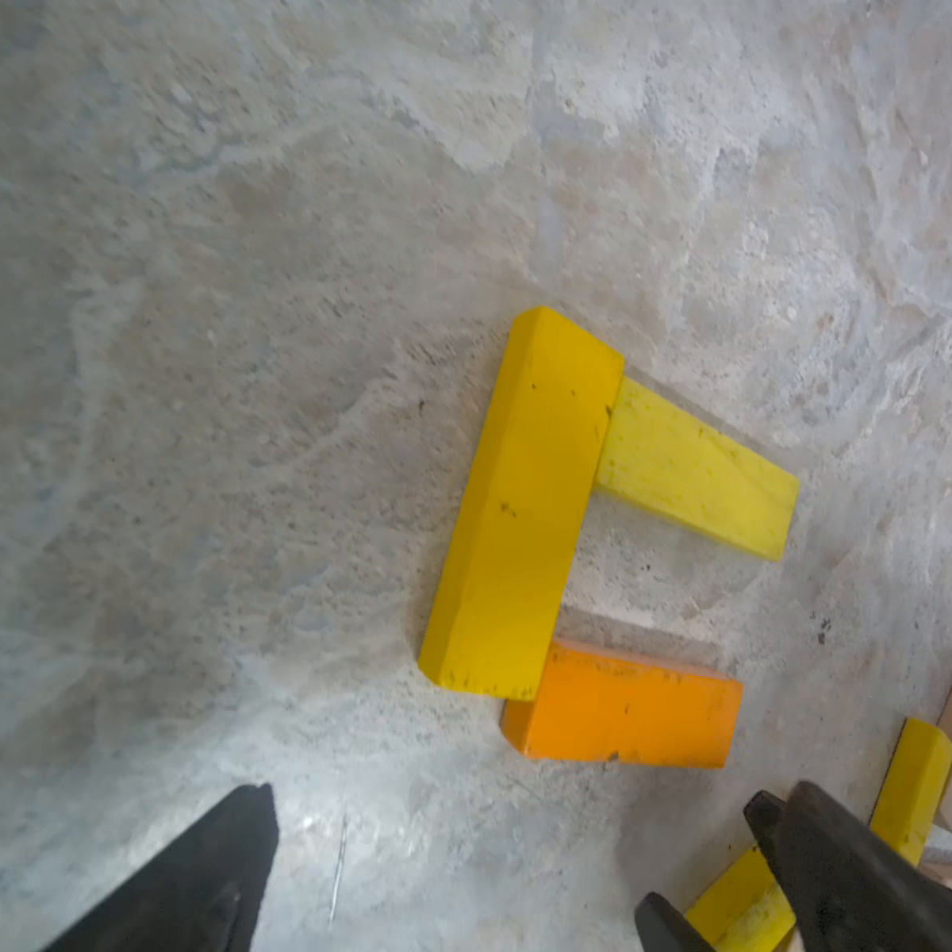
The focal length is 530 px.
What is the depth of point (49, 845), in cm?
9.7
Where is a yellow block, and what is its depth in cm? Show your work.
Position in the image: (672, 464)
Endpoints: (675, 520), (719, 432)
Apparent size = sqrt((719 - 675)^2 + (520 - 432)^2) = 98 px
True size: about 2.9 cm
Depth = focal length * true size / apparent size = 530 * 2.9 / 98 = 15.7 cm
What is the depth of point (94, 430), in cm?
9.6
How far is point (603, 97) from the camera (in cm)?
14.7
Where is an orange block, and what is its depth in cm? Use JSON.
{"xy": [619, 705], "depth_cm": 15.0}
